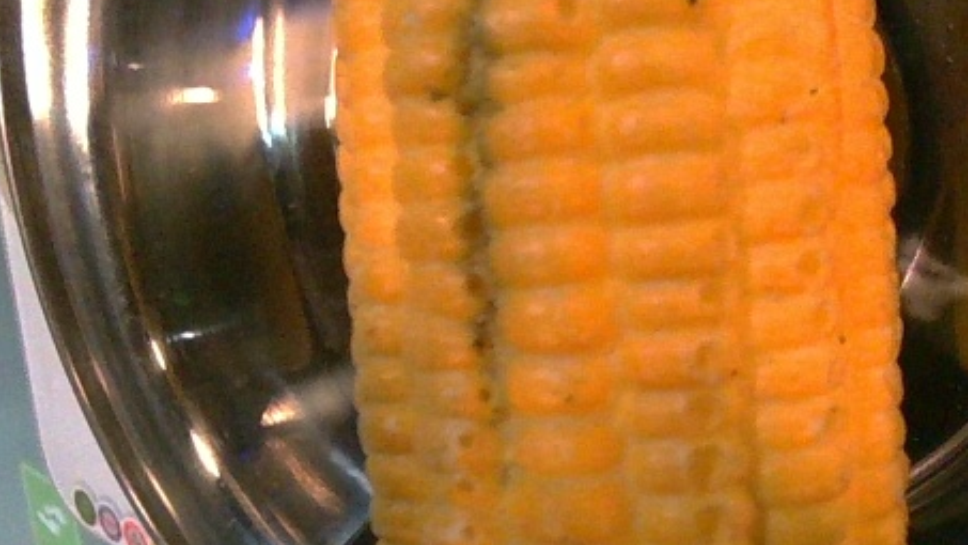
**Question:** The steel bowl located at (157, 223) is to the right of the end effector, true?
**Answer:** Nope

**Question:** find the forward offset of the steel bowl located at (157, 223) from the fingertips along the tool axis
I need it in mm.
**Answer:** 114mm

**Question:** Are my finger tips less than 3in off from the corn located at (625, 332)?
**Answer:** Yep

